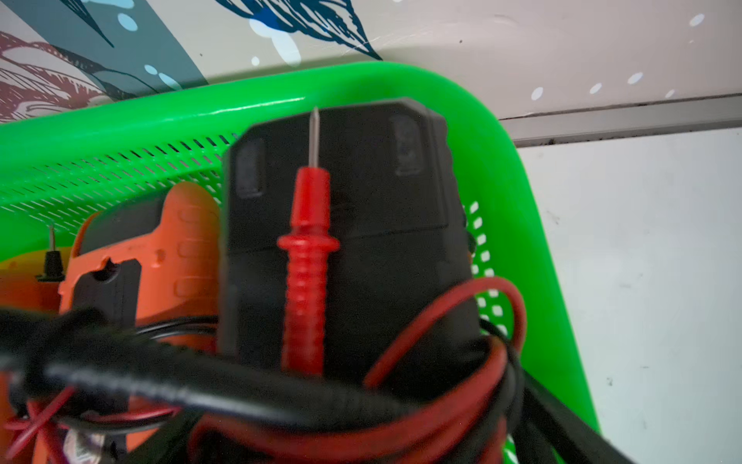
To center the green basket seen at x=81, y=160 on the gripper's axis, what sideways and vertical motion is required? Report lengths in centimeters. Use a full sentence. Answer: Pointing the fingers straight at the green basket seen at x=81, y=160 calls for a shift of 16.5 cm left and 5.5 cm up.
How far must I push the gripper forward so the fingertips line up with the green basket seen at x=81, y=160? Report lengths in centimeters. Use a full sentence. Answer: Counting only the direction the gripper points, the green basket seen at x=81, y=160 is ahead of the jaw tips by 8.3 cm.
